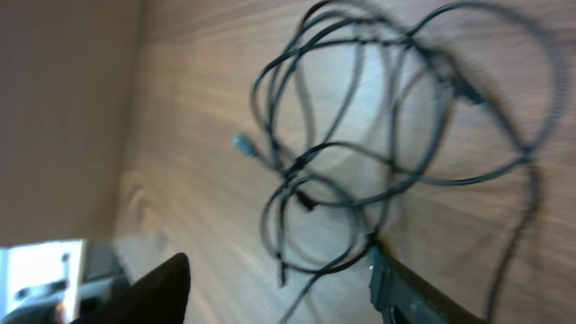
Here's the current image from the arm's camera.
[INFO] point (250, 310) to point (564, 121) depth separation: 182 millimeters
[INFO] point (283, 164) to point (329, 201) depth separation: 44 millimeters
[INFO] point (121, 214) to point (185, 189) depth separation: 251 millimeters
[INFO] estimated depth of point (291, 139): 291 millimeters
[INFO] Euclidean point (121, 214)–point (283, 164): 589 millimeters
